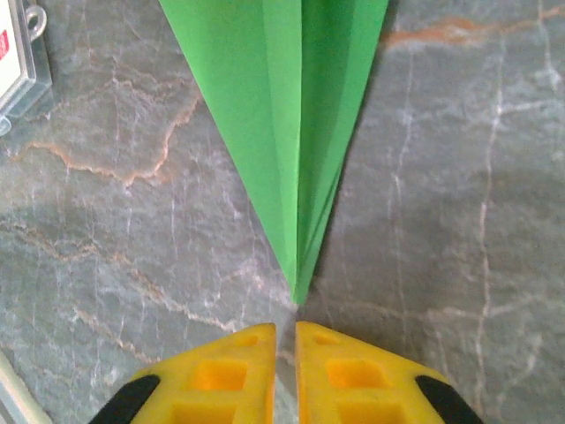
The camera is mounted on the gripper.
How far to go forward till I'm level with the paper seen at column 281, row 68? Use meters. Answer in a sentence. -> To be level with the paper seen at column 281, row 68, the gripper must still advance 0.039 meters.
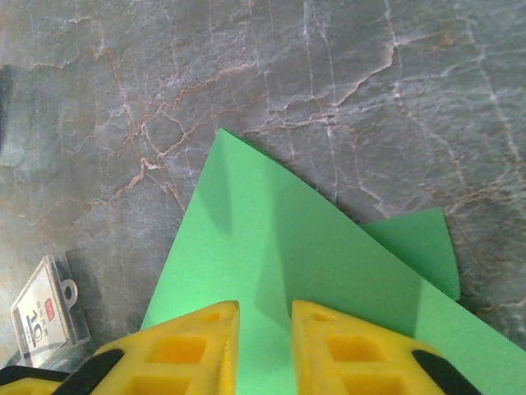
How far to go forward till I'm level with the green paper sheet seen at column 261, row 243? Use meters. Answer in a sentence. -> To be level with the green paper sheet seen at column 261, row 243, the gripper must still advance 0.014 meters.
